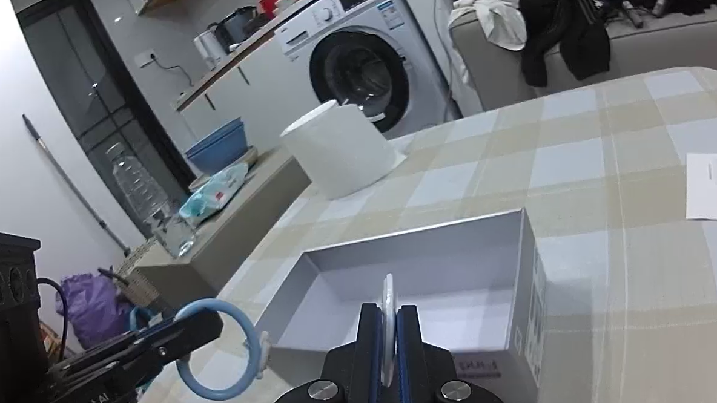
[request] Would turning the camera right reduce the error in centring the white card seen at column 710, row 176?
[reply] yes
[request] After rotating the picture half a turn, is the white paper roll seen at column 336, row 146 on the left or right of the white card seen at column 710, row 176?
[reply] right
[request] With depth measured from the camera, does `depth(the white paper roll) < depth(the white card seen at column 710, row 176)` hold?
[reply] no
